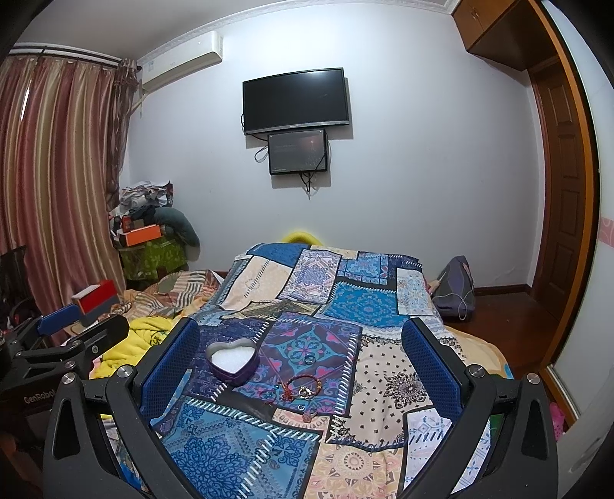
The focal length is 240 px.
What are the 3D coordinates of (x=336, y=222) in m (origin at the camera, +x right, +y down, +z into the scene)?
(0.259, -0.223, 1.632)

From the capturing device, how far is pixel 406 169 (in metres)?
1.419

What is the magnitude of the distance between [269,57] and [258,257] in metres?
1.559

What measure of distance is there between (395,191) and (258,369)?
57.32 inches

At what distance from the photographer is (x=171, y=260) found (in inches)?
66.79

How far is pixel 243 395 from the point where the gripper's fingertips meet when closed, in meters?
0.300

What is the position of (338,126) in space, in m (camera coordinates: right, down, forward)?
(0.267, -0.860, 1.426)

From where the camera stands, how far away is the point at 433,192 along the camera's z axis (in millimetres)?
1423

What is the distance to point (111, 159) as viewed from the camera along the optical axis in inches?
61.16

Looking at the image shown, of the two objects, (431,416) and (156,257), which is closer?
(431,416)

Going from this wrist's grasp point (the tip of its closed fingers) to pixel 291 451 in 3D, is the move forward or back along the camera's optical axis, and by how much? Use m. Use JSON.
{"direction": "forward", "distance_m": 0.106}

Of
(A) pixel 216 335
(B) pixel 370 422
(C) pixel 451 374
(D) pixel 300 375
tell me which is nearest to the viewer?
(C) pixel 451 374

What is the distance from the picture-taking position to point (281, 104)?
1.382m

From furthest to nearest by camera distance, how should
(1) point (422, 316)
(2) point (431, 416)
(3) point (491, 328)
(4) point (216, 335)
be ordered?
(3) point (491, 328), (1) point (422, 316), (4) point (216, 335), (2) point (431, 416)

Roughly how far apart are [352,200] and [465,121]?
1.094 metres

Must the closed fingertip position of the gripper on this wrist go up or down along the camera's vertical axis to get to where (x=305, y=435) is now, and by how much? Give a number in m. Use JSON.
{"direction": "down", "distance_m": 0.222}

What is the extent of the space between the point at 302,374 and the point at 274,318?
0.630 ft

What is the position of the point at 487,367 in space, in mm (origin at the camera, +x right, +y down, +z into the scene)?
(349, 211, 297)

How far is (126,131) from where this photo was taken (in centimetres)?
164.9

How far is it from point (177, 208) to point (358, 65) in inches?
72.68

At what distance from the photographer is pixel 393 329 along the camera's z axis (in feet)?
1.766

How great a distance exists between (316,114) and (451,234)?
1.270m

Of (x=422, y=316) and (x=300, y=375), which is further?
(x=422, y=316)

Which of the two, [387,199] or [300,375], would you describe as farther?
[387,199]

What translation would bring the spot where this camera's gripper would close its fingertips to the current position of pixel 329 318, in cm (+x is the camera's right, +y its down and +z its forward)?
(7.6, 12.7, 45.6)

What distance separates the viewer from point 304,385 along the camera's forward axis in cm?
36.7

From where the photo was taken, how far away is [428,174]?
139.4 cm
